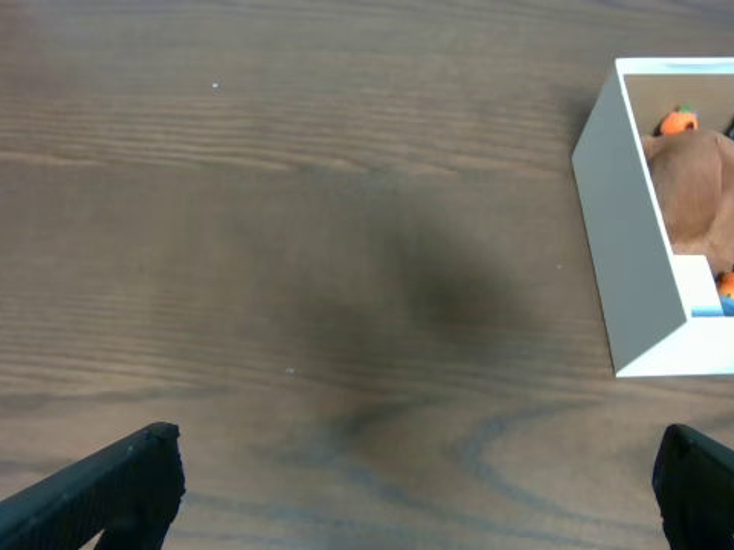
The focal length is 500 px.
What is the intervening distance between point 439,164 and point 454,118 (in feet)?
0.17

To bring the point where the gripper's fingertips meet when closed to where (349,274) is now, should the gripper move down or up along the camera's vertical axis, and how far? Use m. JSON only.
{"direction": "up", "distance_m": 0.034}

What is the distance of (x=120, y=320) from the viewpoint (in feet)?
1.19

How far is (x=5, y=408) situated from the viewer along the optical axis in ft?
1.12

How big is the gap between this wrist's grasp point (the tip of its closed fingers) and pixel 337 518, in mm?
230

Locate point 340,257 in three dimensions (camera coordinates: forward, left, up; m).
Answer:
(0.373, 0.019, 0.013)

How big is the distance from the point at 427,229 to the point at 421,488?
0.18 m

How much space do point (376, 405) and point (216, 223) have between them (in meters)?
0.19

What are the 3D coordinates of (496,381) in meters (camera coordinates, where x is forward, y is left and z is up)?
(0.323, -0.086, -0.070)

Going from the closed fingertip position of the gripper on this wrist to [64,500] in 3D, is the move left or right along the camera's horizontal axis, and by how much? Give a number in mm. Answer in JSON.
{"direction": "left", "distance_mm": 48}

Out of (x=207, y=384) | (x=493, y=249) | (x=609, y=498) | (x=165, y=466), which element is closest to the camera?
(x=165, y=466)

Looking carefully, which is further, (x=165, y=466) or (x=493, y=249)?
(x=493, y=249)

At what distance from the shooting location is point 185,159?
0.42 meters

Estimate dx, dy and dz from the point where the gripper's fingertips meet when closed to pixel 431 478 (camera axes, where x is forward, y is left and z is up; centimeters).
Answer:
(20.5, -3.2, -9.1)

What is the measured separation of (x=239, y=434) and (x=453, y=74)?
352mm

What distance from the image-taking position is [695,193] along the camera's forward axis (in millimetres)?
280

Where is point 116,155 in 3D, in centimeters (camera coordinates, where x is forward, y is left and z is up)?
(43.2, 20.7, 10.0)

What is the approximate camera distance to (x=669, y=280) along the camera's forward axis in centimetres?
24.7

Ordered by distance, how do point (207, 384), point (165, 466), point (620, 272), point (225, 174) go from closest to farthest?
point (165, 466) → point (620, 272) → point (207, 384) → point (225, 174)

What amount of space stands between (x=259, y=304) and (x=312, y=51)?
261 millimetres

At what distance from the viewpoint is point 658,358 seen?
0.28m

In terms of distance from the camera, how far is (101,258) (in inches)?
15.22

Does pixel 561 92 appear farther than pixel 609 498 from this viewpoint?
Yes

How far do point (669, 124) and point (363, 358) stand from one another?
0.897 ft

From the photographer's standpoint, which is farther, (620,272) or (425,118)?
(425,118)

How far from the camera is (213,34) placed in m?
0.49

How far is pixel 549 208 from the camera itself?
0.38m
